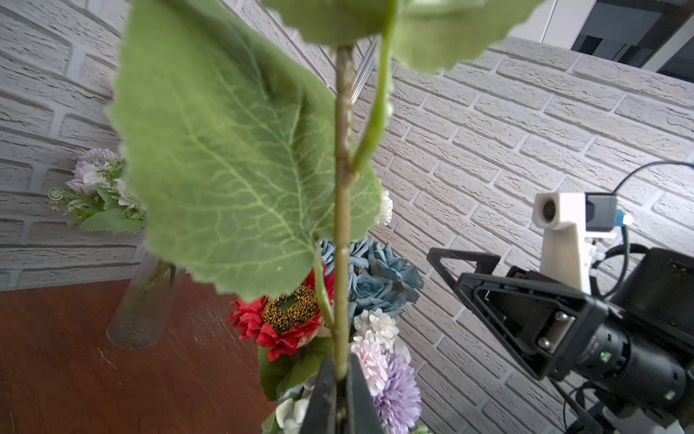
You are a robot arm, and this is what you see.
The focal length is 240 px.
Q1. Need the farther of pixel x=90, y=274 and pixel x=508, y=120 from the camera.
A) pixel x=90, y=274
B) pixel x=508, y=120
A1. B) pixel x=508, y=120

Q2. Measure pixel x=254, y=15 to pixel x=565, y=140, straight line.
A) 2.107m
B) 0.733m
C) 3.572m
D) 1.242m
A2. B) 0.733m

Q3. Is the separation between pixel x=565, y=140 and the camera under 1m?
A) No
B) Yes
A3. B) Yes

